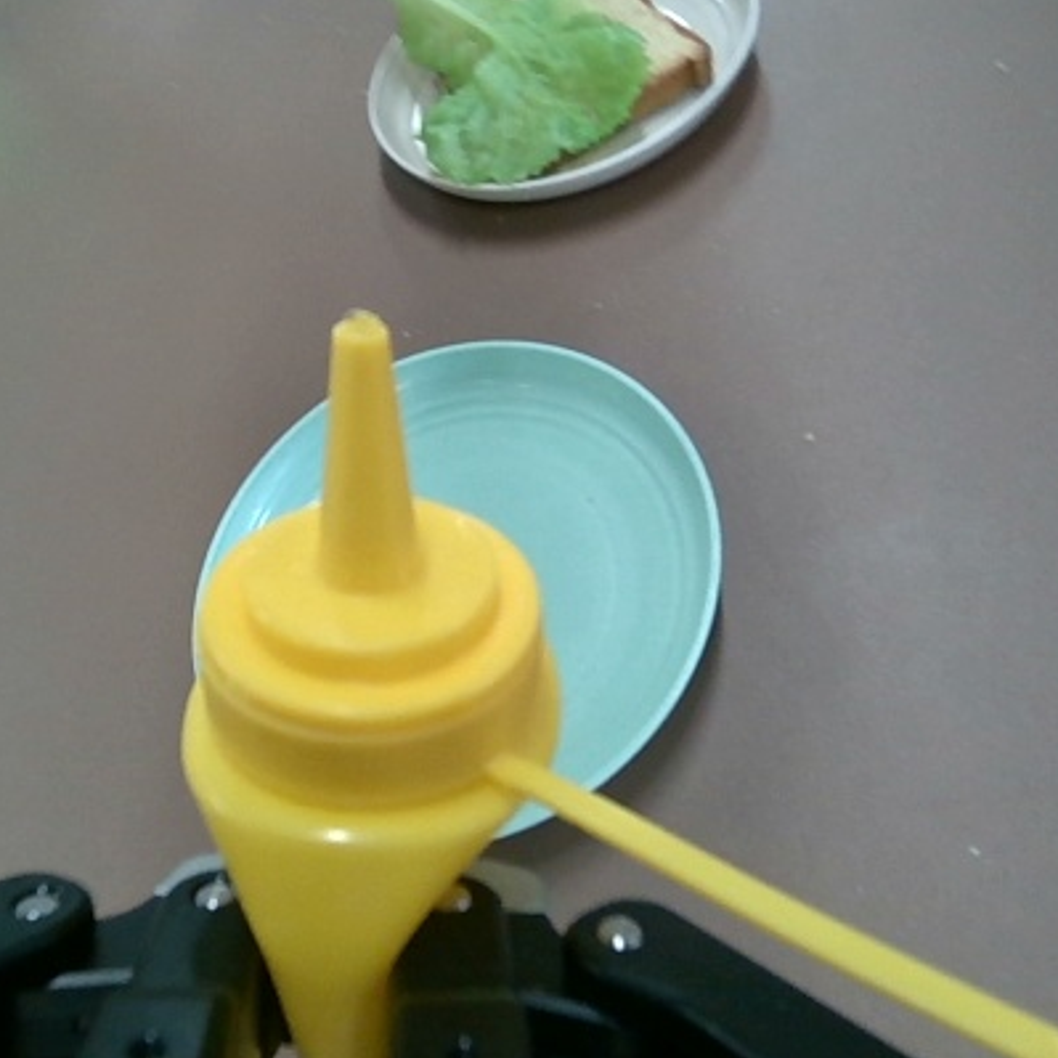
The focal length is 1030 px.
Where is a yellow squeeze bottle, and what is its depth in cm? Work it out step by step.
Pixel: (377, 664)
Edge pixels: (197, 624), (489, 769)
Size in pixels = sqrt((489 - 197)^2 + (769 - 624)^2) = 326 px
Physical size: about 3.7 cm
Depth = focal length * physical size / size in pixels = 1030 * 3.7 / 326 = 11.7 cm
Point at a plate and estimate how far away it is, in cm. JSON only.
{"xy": [536, 438], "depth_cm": 40.4}
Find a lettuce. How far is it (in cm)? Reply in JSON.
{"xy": [542, 75], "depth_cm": 47.9}
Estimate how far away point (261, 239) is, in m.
0.547
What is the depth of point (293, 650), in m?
0.111
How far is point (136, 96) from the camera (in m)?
0.674
